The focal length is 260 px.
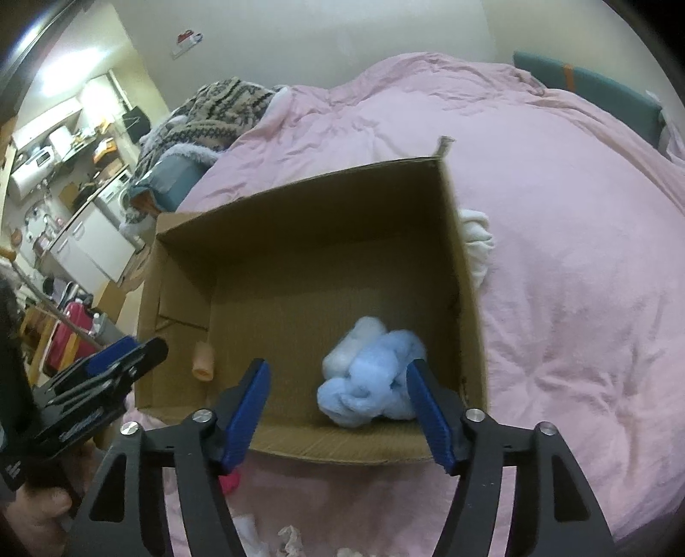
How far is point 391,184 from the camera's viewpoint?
0.179m

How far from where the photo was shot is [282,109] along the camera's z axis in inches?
31.18

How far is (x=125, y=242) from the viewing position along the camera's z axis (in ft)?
6.696

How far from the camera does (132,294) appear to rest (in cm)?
167.5

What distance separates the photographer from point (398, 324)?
0.761 ft

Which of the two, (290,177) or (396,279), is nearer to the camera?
(396,279)

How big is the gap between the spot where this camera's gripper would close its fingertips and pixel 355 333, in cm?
7.3

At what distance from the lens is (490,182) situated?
34.2cm

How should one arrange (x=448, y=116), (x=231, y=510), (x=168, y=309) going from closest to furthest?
(x=231, y=510)
(x=168, y=309)
(x=448, y=116)

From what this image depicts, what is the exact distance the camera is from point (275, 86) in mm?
1015

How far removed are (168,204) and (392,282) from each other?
53.3 cm

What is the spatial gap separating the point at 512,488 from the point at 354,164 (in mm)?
586

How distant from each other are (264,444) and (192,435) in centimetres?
10.3

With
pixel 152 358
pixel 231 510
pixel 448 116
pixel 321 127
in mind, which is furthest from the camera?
pixel 321 127

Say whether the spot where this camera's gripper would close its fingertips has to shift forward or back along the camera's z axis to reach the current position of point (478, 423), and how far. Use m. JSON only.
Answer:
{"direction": "back", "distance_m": 0.062}

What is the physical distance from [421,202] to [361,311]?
113 millimetres

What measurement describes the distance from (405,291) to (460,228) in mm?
107

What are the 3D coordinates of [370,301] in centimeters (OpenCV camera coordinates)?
(2.8, 0.4, 24.6)

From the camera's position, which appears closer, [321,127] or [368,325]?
[368,325]

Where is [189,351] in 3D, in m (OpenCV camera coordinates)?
(-0.173, 0.063, 0.261)

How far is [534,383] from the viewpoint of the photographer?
183mm

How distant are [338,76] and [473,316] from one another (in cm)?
163.3

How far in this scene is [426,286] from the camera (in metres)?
0.234

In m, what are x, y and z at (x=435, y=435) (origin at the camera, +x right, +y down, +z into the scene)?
(0.031, 0.045, 0.073)

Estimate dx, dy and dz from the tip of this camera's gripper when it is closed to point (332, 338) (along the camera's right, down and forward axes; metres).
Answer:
(-0.008, 0.003, 0.117)

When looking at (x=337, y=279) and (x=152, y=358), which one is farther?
(x=337, y=279)

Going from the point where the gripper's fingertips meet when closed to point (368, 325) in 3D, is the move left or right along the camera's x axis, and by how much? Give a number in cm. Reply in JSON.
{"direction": "right", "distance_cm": 2.1}
